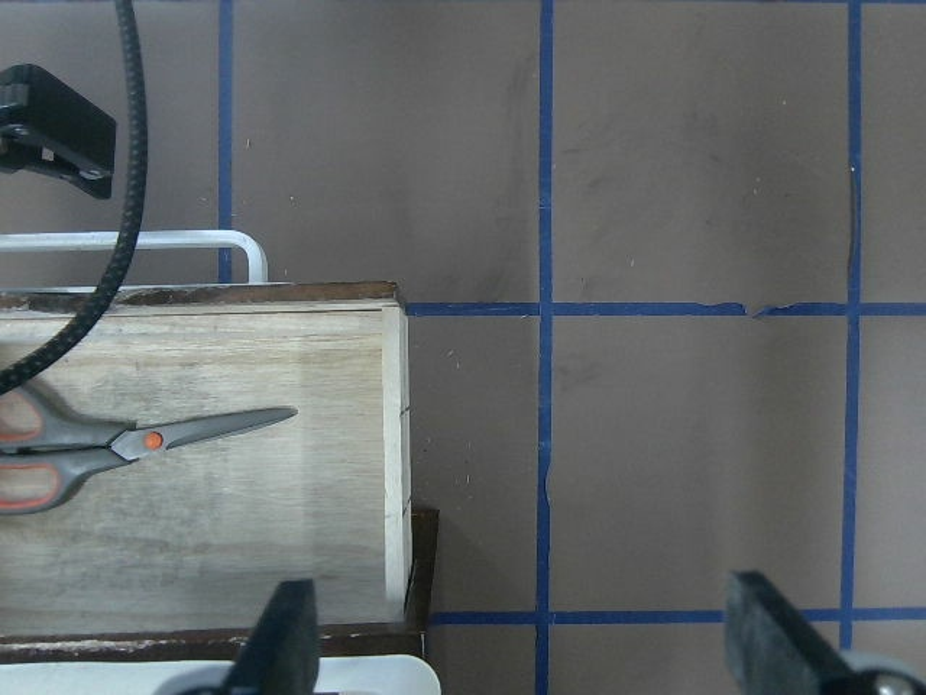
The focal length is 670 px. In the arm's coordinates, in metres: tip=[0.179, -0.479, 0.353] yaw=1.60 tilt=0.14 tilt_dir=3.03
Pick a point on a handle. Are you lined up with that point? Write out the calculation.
Handle: at (36, 481)
Spot straight below the gripper: (477, 444)
Offset right in the image ≈ -0.254 m
Offset up in the image ≈ -0.003 m
Image right, in the arm's axes = (cos(yaw), sin(yaw)) = (cos(1.60), sin(1.60)) = (-0.029, 1.000)
Image up, in the arm's axes = (-sin(yaw), cos(yaw)) = (-1.000, -0.029)
Move = offset right × image right + offset up × image up = -0.254 × (-0.029, 1.000) + (-0.003) × (-1.000, -0.029) = (0.010, -0.254) m
Target = tip + move = (0.179, -0.479) + (0.010, -0.254) = (0.189, -0.733) m
Length of the move = √(0.010² + (-0.254)²) = 0.254 m
Lined up (within 0.02 m)? 0.254 ≥ 0.02, so no
